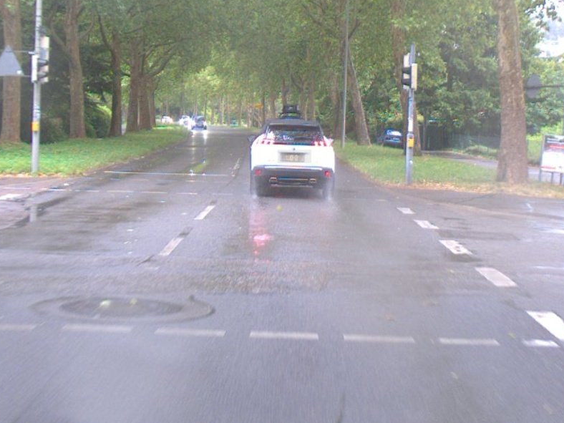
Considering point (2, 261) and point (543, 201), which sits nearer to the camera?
point (2, 261)

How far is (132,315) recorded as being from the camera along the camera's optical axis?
9.07m

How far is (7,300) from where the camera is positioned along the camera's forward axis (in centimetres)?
985

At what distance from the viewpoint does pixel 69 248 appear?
1377 cm

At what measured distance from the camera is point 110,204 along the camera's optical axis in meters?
20.7

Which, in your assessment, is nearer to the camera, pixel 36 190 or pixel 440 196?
pixel 36 190

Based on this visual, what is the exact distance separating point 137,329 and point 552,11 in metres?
27.8

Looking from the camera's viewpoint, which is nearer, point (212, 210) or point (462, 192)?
point (212, 210)

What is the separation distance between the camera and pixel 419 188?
28.0 m

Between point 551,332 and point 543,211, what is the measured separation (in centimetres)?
1430

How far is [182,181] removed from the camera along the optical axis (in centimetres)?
2804

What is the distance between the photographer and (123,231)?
1604 cm

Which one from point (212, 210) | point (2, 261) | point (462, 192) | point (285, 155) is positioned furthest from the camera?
point (462, 192)

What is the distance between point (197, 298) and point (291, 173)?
42.9 feet

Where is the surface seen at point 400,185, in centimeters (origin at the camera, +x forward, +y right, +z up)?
(2830, 291, 62)

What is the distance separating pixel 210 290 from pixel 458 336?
9.16 feet

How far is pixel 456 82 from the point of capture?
7060cm

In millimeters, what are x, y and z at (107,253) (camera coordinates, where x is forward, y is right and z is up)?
(13267, -1978, -451)

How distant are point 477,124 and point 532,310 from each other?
2384 inches

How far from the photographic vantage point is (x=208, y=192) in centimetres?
2435

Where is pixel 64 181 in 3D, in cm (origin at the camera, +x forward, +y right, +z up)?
(2740, -510, 68)

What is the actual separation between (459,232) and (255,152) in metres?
7.51

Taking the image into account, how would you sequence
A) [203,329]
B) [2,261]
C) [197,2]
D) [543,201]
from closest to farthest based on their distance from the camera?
[203,329] < [2,261] < [543,201] < [197,2]
